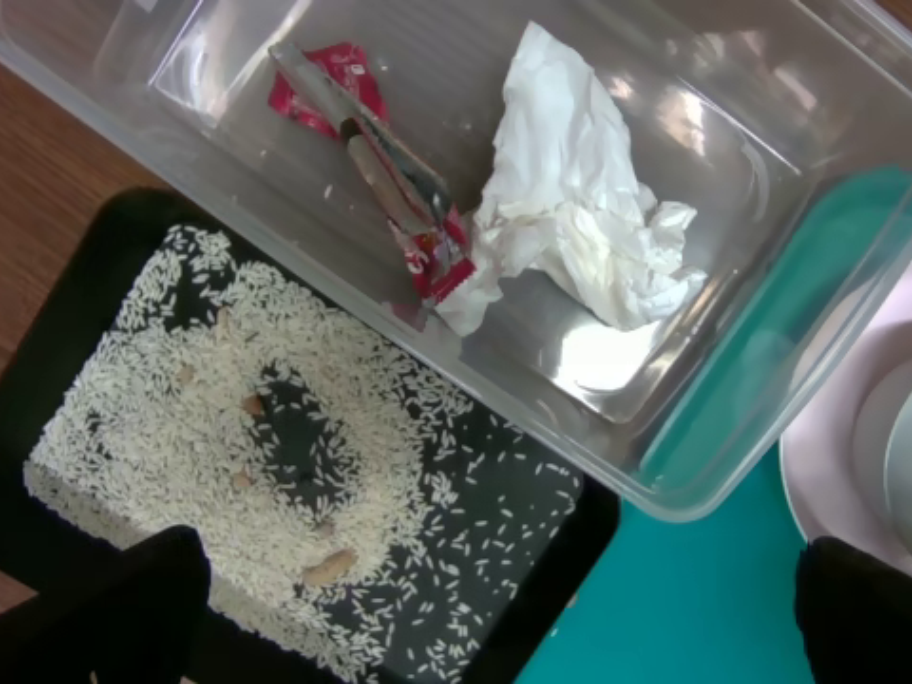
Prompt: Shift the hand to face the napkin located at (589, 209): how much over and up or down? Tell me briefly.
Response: It needs 3.6 cm right and 0.7 cm up.

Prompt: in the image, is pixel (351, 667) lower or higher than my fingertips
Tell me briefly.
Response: In the image, pixel (351, 667) appears lower than the fingertips.

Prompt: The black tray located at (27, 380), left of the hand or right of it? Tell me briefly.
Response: Easy: left.

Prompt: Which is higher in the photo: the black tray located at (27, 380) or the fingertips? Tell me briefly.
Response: The black tray located at (27, 380) is higher in the photo.

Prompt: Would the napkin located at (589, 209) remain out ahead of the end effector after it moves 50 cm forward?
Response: no

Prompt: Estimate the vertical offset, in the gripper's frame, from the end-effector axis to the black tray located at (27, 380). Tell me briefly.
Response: Go 7.4 cm down.

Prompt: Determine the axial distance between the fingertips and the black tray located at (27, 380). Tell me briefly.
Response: 18.6 cm forward.

